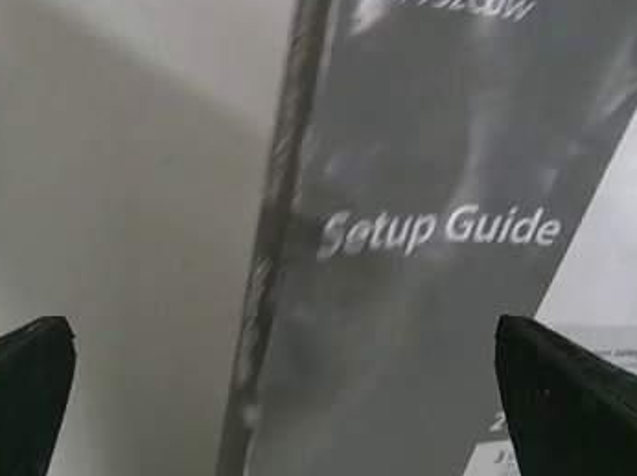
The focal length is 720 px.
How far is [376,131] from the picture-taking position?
0.131 meters

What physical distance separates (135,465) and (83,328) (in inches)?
1.66

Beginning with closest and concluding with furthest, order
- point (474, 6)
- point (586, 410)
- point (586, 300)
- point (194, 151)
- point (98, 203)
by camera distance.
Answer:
point (586, 410)
point (474, 6)
point (586, 300)
point (98, 203)
point (194, 151)

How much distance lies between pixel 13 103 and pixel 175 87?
53 mm

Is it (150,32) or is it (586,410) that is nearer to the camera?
(586,410)

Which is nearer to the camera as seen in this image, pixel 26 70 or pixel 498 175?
pixel 498 175

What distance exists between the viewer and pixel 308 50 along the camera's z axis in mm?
121

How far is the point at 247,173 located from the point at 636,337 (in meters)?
0.129

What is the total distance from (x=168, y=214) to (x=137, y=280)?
0.023 metres

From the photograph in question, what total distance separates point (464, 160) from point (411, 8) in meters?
0.033

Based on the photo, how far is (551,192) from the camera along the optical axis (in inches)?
6.18

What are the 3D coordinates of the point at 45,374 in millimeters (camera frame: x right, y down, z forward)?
(-52, 26, 136)

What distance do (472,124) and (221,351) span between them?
0.121 m

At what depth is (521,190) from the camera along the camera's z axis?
153 mm

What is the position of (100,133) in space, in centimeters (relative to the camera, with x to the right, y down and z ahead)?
(-6.1, -2.9, 20.2)

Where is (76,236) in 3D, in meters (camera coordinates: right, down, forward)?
(-0.065, 0.000, 0.193)

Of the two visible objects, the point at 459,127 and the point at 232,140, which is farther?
the point at 232,140

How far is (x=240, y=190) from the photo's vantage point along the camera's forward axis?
0.783 ft

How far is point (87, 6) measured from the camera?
0.666 feet

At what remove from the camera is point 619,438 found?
9.1 centimetres

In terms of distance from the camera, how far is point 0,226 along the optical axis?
0.584ft

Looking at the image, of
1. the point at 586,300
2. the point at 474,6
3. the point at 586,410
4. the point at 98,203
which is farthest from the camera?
the point at 98,203

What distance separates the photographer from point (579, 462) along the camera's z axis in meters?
0.105
